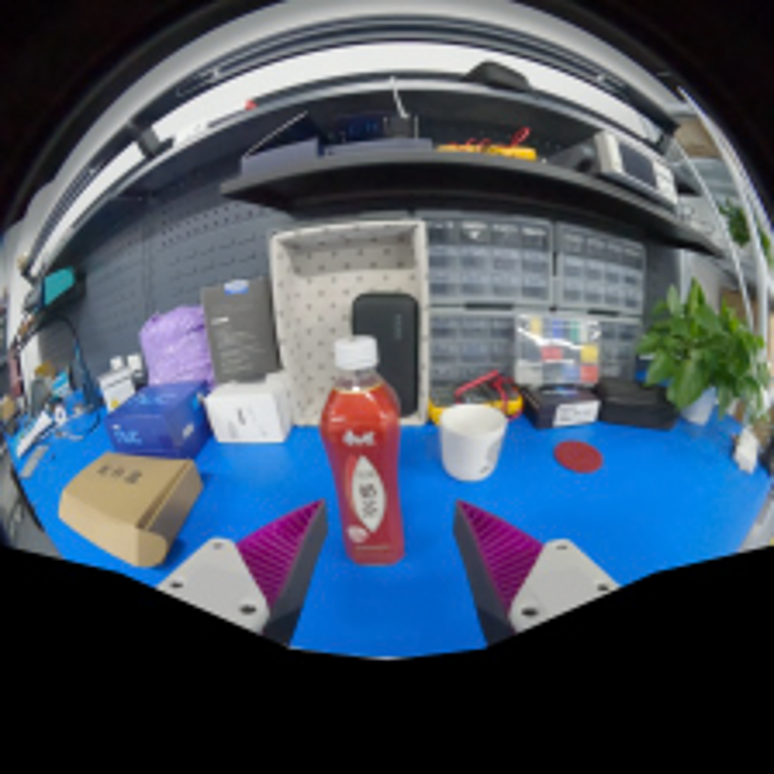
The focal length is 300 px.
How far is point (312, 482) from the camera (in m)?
0.41
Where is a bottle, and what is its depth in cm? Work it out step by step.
Position in the image: (361, 416)
Endpoints: (326, 452), (399, 449)
Span in the image = sqrt((399 - 326)**2 + (452 - 449)**2) = 73 px
Real span ~ 5.4 cm
Distance from the camera = focal length * real span / span in the image = 300 * 5.4 / 73 = 22.2 cm
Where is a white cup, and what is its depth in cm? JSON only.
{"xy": [468, 440], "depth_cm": 35.1}
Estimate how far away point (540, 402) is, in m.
0.48
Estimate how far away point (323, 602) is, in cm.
22.5
